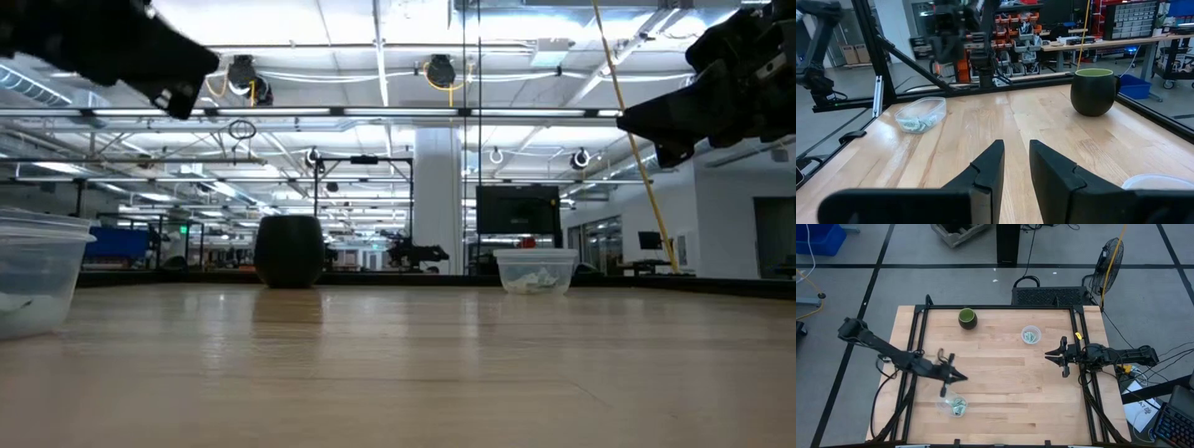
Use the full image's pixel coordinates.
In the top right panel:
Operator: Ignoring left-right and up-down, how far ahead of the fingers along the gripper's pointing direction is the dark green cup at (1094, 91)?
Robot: 35.3 centimetres
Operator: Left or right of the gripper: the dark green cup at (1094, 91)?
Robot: right
